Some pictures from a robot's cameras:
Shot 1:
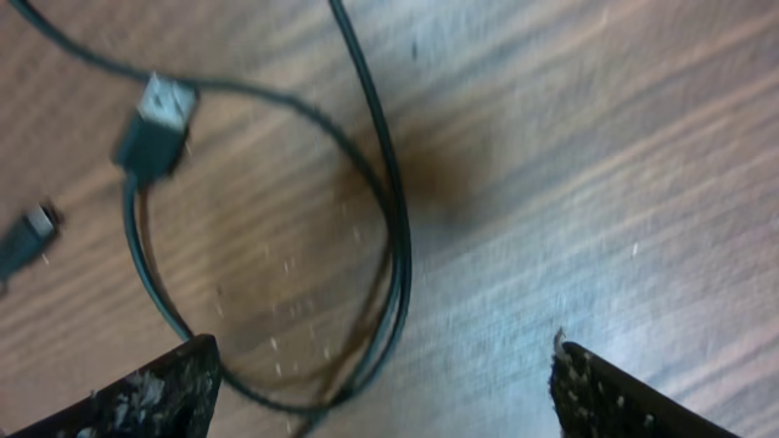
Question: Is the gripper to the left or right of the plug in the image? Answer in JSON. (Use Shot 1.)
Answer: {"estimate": "right"}

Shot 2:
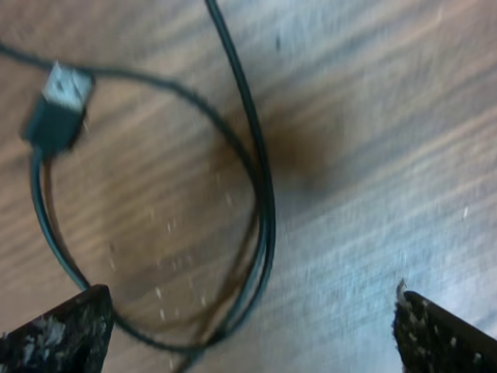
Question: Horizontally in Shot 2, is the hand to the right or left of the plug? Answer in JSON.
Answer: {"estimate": "right"}

